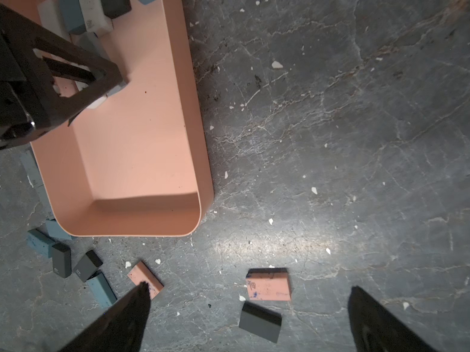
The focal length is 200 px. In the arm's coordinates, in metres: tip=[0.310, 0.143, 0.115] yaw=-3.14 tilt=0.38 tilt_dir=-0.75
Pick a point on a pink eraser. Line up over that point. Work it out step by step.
Pink eraser: at (140, 274)
Where the gripper would land: (284, 212)
Offset right in the image: about -0.175 m
Offset up in the image: about -0.094 m
Image right, in the arm's axes = (cos(yaw), sin(yaw)) = (cos(-3.14), sin(-3.14)) = (-1.000, -0.002)
Image up, in the arm's axes = (-sin(yaw), cos(yaw)) = (0.002, -1.000)
Move = offset right * image right + offset up * image up = -0.175 * (-1.000, -0.002) + (-0.094) * (0.002, -1.000) = (0.175, 0.094) m
Target = tip + move = (0.310, 0.143) + (0.175, 0.094) = (0.485, 0.237) m
Length of the move = sqrt(0.175^2 + 0.094^2) = 0.199 m
Lined up before the move (within 0.02 m)? 0.199 >= 0.02, so no
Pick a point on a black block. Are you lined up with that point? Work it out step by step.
Black block: at (260, 321)
Where the gripper would land: (284, 212)
Offset right in the image: about -0.020 m
Offset up in the image: about -0.118 m
Image right, in the arm's axes = (cos(yaw), sin(yaw)) = (cos(-3.14), sin(-3.14)) = (-1.000, -0.002)
Image up, in the arm's axes = (-sin(yaw), cos(yaw)) = (0.002, -1.000)
Move = offset right * image right + offset up * image up = -0.020 * (-1.000, -0.002) + (-0.118) * (0.002, -1.000) = (0.020, 0.118) m
Target = tip + move = (0.310, 0.143) + (0.020, 0.118) = (0.330, 0.261) m
Length of the move = sqrt(0.020^2 + 0.118^2) = 0.120 m
Lined up (within 0.02 m)? 0.120 >= 0.02, so no
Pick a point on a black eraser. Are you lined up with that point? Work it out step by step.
Black eraser: at (60, 249)
Where the gripper would land: (284, 212)
Offset right in the image: about -0.318 m
Offset up in the image: about -0.085 m
Image right, in the arm's axes = (cos(yaw), sin(yaw)) = (cos(-3.14), sin(-3.14)) = (-1.000, -0.002)
Image up, in the arm's axes = (-sin(yaw), cos(yaw)) = (0.002, -1.000)
Move = offset right * image right + offset up * image up = -0.318 * (-1.000, -0.002) + (-0.085) * (0.002, -1.000) = (0.318, 0.086) m
Target = tip + move = (0.310, 0.143) + (0.318, 0.086) = (0.628, 0.229) m
Length of the move = sqrt(0.318^2 + 0.086^2) = 0.329 m
Lined up (within 0.02 m)? 0.329 >= 0.02, so no
